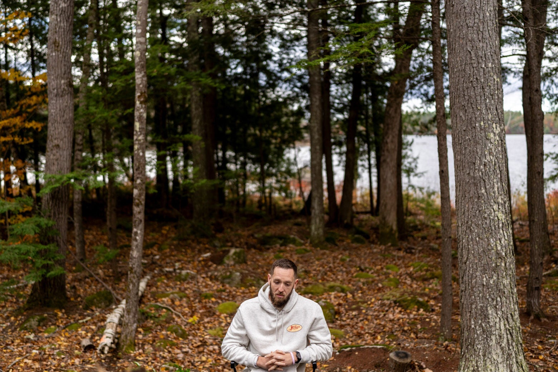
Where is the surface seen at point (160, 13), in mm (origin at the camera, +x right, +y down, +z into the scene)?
(-4267, -6223, 16234)

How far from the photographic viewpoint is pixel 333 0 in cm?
914

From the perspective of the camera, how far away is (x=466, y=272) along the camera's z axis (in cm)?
471

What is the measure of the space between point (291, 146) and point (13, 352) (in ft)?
54.4

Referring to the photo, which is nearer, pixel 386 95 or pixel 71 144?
pixel 71 144

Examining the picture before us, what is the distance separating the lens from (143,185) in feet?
26.1

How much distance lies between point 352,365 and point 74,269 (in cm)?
766

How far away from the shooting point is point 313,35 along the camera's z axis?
1386 cm

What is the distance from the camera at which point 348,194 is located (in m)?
17.8

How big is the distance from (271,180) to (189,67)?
27.2 ft

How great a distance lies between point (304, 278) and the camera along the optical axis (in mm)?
12008

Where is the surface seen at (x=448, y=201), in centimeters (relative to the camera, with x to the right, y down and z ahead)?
(265, 23, 702)

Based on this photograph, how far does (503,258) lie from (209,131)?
1376 cm

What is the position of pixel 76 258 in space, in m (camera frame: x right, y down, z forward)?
(-4.07, 1.46, 9.01)

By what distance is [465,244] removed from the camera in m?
4.74

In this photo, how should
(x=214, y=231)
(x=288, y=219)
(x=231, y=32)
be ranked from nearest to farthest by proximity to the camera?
(x=231, y=32)
(x=214, y=231)
(x=288, y=219)

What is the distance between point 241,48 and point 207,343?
38.4ft

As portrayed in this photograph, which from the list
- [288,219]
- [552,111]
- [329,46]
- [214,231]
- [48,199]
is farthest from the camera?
[288,219]

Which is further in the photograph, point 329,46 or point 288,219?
point 288,219

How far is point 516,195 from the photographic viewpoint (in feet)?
61.6

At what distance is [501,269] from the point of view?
4566 millimetres

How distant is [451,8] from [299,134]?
50.3 ft

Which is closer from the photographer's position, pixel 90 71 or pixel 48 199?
pixel 48 199
